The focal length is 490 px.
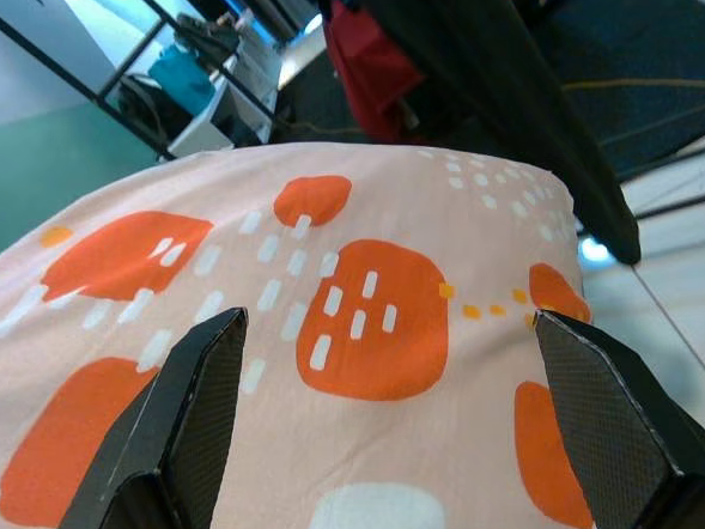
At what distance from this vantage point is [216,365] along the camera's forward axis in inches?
3.52

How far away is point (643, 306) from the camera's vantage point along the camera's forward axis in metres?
0.858

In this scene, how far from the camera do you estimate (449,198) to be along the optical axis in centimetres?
30.3

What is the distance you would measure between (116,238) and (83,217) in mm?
40

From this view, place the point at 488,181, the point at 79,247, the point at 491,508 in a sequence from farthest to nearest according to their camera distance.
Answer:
the point at 488,181 > the point at 79,247 > the point at 491,508

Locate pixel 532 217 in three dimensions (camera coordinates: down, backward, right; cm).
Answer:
(-3.1, -31.8, 11.9)

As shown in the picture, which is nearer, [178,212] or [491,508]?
[491,508]

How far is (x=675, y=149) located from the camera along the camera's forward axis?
101.0cm

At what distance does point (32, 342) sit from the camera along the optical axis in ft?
0.645

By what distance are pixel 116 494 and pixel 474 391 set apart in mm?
169

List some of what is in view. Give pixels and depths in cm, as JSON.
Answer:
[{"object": "spotted cover", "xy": [377, 302], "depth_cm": 23.4}]

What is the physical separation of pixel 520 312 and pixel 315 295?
4.11 inches

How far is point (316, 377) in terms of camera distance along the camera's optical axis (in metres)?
0.200

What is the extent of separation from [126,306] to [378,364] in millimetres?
114

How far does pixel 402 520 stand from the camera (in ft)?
0.547

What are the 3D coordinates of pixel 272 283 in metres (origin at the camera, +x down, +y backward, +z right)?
(0.009, -0.231, -0.038)

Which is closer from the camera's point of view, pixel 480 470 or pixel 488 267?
pixel 480 470

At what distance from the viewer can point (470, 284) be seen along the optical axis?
0.254 meters
